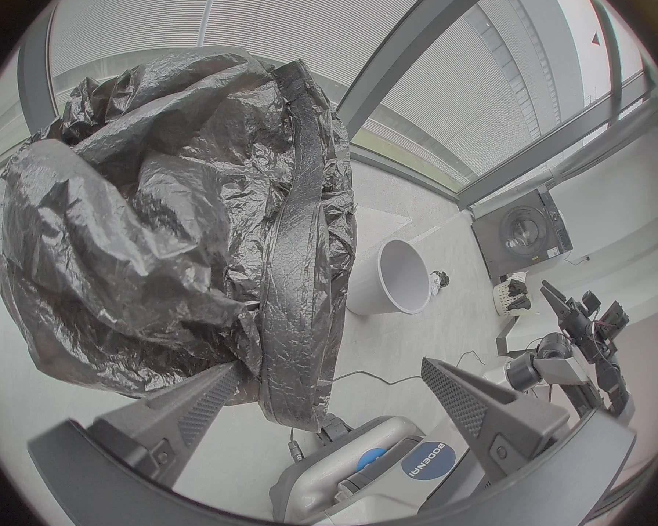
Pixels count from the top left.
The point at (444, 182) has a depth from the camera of 147 centimeters.
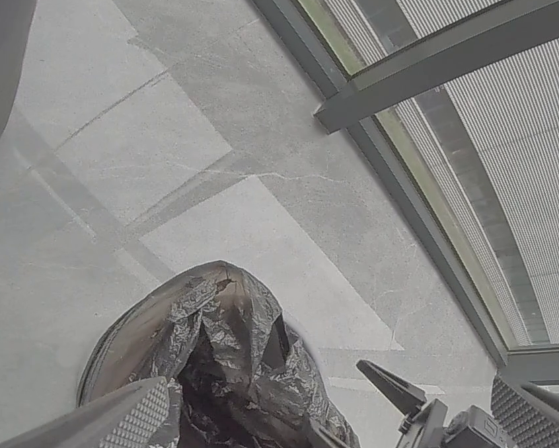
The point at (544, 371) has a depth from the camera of 121 centimeters.
